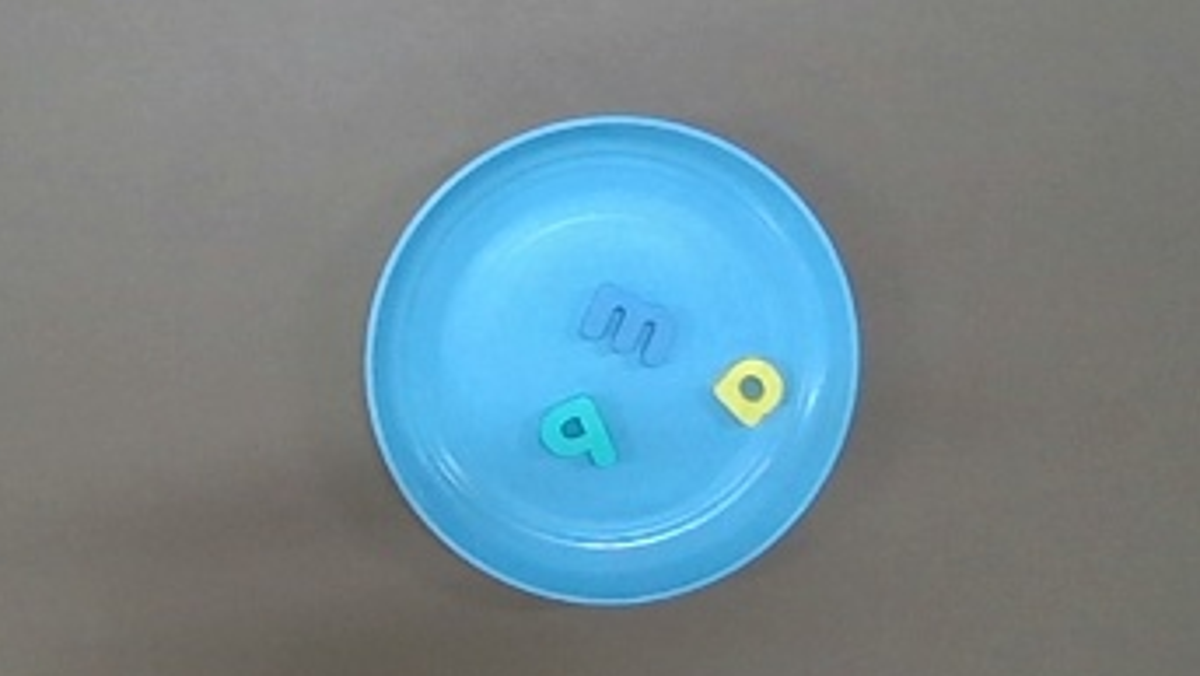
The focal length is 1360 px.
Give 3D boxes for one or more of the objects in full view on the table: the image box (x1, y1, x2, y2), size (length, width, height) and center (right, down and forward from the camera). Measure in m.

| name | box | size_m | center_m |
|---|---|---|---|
| blue plate | [364, 116, 861, 606] | [0.193, 0.191, 0.021] | [0.004, 0.009, 0.560] |

